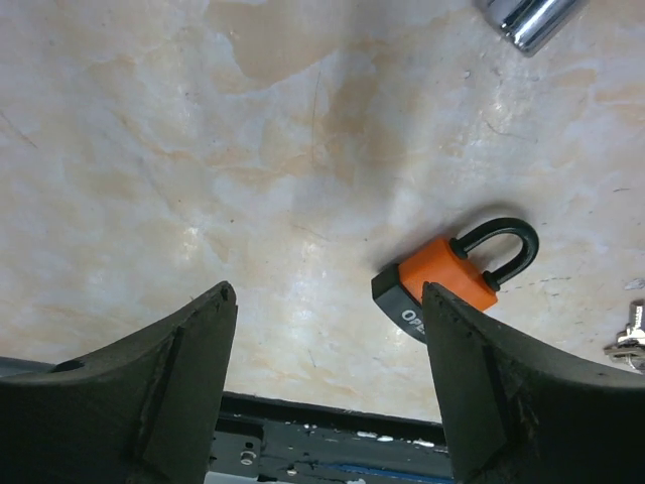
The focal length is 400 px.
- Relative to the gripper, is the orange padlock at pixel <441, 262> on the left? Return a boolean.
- False
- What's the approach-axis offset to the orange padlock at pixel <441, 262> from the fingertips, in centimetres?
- 2.2 centimetres.
